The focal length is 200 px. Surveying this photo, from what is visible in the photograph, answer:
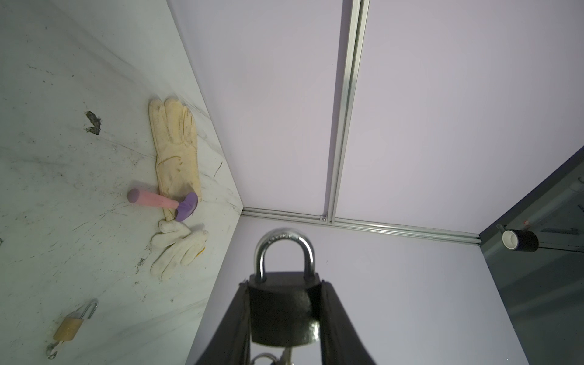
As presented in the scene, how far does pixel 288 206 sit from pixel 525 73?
0.740 m

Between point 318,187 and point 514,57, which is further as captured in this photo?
point 318,187

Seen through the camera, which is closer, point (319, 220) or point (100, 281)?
point (100, 281)

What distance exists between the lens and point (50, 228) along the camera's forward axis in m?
0.267

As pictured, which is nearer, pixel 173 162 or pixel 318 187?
pixel 173 162

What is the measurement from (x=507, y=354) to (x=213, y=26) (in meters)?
1.133

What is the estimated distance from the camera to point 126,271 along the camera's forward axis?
377mm

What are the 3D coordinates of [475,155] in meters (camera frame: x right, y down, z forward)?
(0.505, -0.061, 0.548)

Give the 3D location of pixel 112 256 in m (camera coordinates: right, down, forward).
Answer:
(-0.297, 0.122, 0.350)

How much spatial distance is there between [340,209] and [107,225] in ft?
2.297

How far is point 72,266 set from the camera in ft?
0.963

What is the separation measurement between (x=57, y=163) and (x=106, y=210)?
0.314 ft

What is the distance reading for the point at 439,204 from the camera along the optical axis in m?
0.704

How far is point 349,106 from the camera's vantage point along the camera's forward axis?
19.74 inches

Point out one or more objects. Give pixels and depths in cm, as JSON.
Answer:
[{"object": "black lock", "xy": [282, 303], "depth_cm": 8.9}]

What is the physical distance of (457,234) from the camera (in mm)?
790

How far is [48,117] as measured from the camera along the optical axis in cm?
25.6

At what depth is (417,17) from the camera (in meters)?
0.376
